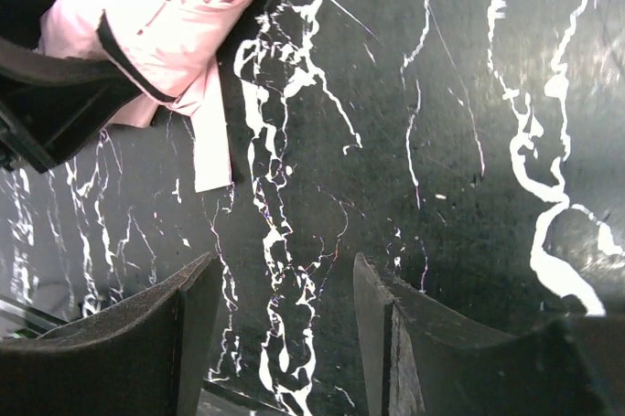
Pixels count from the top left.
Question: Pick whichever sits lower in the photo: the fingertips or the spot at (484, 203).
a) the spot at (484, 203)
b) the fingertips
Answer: b

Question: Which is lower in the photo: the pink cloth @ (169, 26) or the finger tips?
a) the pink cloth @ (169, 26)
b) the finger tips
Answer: b

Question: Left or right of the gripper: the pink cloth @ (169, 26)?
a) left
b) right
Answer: a

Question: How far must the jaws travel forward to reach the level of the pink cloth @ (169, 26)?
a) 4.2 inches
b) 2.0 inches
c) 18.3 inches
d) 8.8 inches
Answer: a

